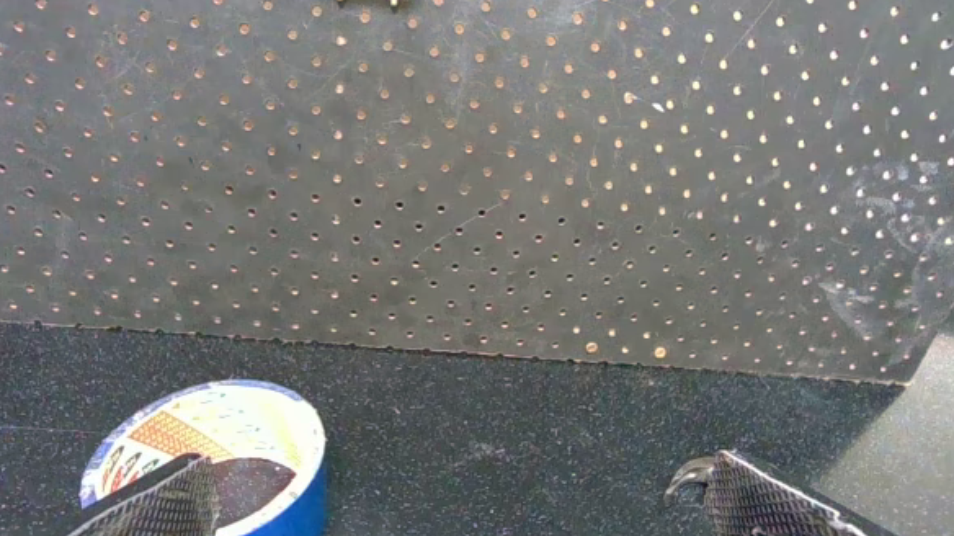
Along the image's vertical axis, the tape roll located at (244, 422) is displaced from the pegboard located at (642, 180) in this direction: down.
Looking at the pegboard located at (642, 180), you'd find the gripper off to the left in this shot.
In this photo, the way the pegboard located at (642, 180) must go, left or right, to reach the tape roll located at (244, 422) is left.
